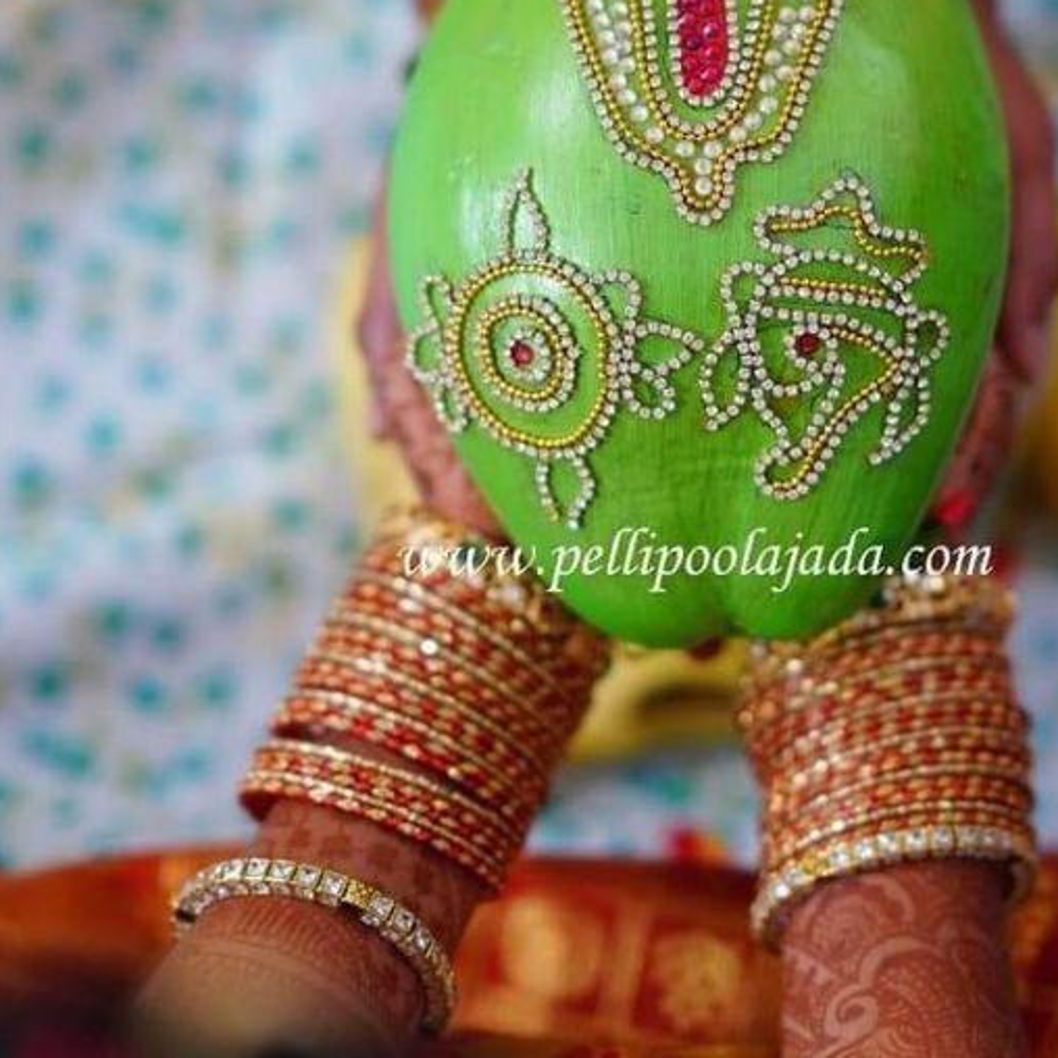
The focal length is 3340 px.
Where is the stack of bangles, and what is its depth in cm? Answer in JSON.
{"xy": [421, 725], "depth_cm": 85.6}
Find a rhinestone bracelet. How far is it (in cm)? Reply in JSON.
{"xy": [334, 898], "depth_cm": 82.9}
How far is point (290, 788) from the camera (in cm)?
85.0
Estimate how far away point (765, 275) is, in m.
0.809
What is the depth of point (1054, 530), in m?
1.195
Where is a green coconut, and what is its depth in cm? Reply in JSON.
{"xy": [704, 207], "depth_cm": 81.0}
